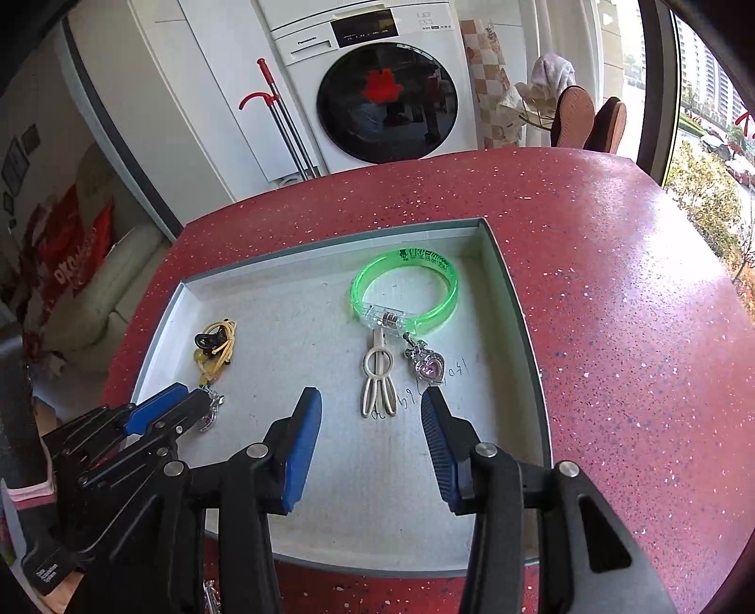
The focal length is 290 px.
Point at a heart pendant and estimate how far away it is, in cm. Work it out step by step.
Pixel: (428, 365)
Edge pixels: (414, 366), (444, 366)
Size in the image = 444 - 414 = 30 px
Physical size ~ 1.8 cm
Distance from the camera = focal length * physical size / size in the image = 290 * 1.8 / 30 = 17.4 cm
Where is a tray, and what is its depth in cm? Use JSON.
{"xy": [371, 512], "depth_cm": 13.2}
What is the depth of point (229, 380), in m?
0.20
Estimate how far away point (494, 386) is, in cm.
15.3
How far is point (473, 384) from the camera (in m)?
0.16
